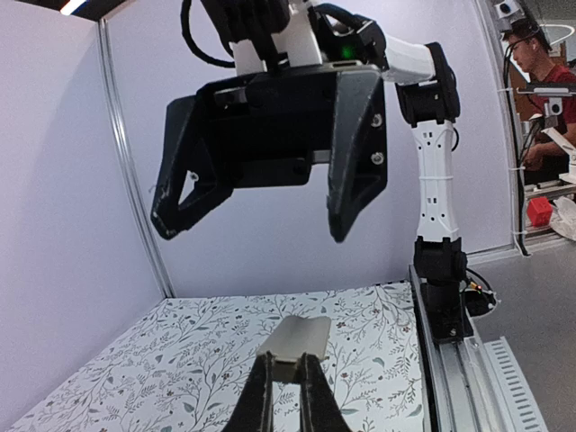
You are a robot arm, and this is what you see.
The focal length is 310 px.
1. Do you think the spot at [428, 419] or the spot at [424, 194] is closer to the camera?
The spot at [428, 419].
2. Say the depth of the spot at [416, 214].
68.2 centimetres.
3. what depth is the spot at [437, 80] at
39.8 centimetres.
4. The spot at [179, 279] closer than the spot at [517, 303]?
No.
5. what is distance of the spot at [83, 31] to the camera
69.0 centimetres.
